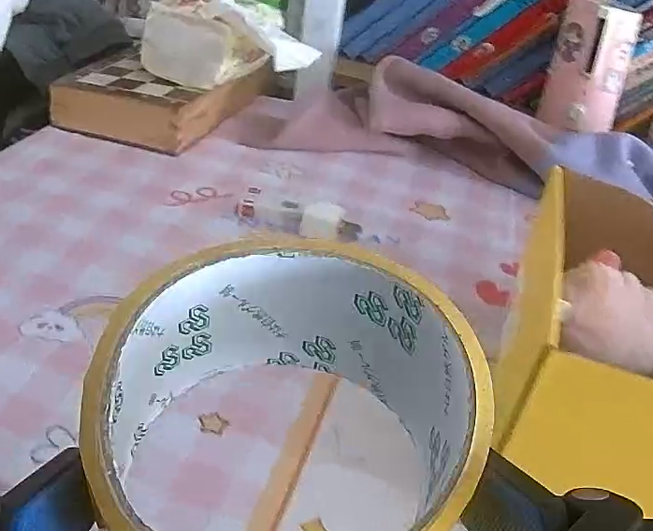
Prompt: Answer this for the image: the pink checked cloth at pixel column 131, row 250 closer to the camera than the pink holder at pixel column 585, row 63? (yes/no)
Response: Yes.

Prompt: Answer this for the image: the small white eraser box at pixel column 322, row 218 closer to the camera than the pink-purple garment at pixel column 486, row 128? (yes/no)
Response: Yes.

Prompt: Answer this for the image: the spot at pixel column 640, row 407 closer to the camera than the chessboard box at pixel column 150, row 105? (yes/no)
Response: Yes.

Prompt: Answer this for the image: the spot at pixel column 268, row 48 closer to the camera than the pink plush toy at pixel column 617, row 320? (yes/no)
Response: No.

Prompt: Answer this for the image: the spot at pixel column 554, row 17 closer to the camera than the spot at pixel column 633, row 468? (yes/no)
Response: No.

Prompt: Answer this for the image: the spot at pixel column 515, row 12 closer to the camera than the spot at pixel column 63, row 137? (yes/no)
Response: No.

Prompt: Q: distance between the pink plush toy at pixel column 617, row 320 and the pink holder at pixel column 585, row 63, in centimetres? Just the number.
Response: 38.5

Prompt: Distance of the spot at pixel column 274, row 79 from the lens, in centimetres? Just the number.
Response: 81.5

